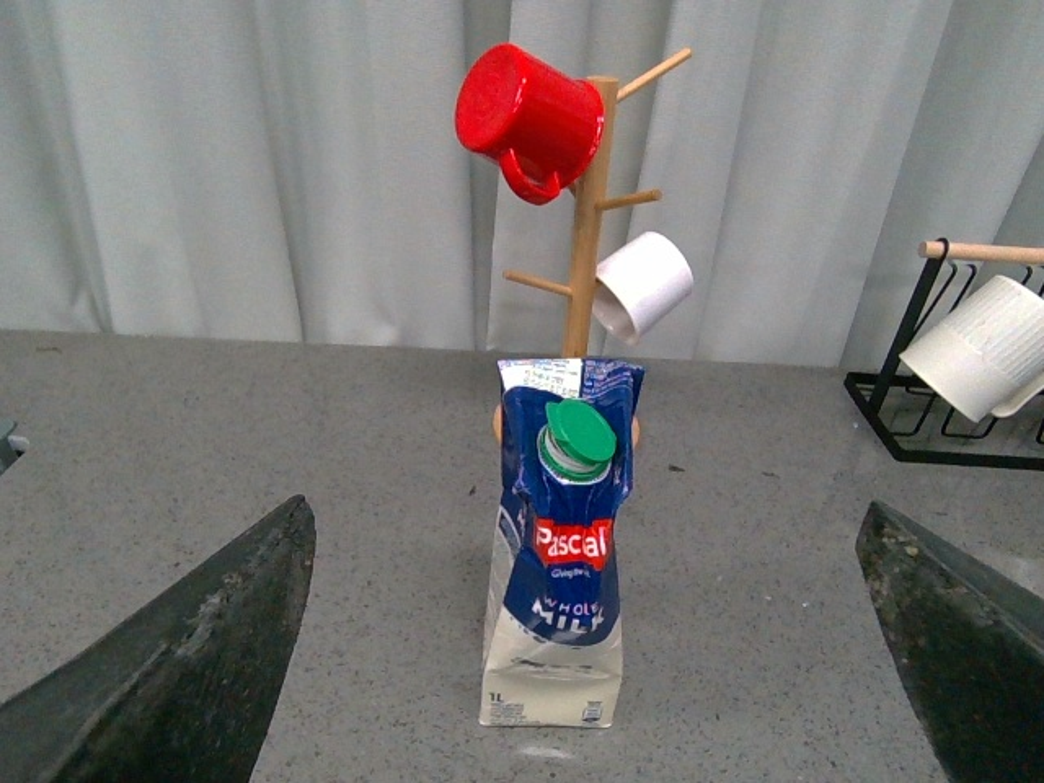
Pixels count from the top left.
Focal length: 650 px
Taking x to grow rightward, would the offset dx = x_object - x_centre for the cup be negative or positive?

positive

If the red mug and the cup swapped places, on which side of the cup would the red mug then be in the image, right or left?

right

Compared with the red mug, is the green cap at pixel 578,441 the object that calls for a wider grip from the robot hand?

no

Moving your eyes upward from the bottom of the picture, which do you hit first: the cup or the red mug?

the cup

Which one would leave less free room on a small plate if set down on it, the red mug or the green cap at pixel 578,441?

the red mug

When rendering a z-buffer whose values increase with distance from the camera, which has the smaller value, the green cap at pixel 578,441 or the cup?

the green cap

